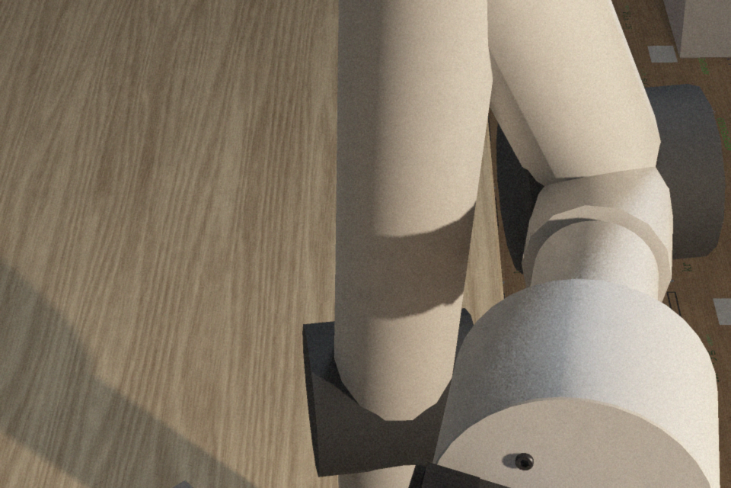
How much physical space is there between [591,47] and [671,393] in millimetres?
124

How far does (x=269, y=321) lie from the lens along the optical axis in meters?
0.995

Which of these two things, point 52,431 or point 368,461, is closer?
point 368,461

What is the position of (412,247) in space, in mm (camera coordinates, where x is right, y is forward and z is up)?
(16, 561, -1)

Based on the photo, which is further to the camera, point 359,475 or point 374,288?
point 359,475

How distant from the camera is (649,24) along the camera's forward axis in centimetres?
276.6

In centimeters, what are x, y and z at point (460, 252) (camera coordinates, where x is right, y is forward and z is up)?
(3.4, 58.0, -0.3)

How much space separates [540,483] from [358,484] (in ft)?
0.925

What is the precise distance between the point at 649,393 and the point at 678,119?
0.608 ft

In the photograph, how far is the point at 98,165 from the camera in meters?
1.142

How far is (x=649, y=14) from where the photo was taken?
2.798m

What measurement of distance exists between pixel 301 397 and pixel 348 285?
34.6 centimetres

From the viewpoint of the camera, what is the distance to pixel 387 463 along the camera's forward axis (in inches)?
26.87

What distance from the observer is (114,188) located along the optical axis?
111.8 cm

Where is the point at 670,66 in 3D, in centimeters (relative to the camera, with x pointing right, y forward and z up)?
(50.2, 264.9, 29.1)

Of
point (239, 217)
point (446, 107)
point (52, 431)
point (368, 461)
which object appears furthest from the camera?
point (239, 217)

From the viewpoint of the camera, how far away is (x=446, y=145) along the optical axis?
0.515 m

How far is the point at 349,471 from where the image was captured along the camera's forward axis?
689 millimetres

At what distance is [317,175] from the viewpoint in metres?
1.125

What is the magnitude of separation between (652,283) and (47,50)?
0.848 metres

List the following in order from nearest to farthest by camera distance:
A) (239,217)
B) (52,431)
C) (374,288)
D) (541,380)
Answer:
(541,380), (374,288), (52,431), (239,217)

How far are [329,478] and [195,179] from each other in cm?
31.4

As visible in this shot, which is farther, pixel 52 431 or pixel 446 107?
pixel 52 431
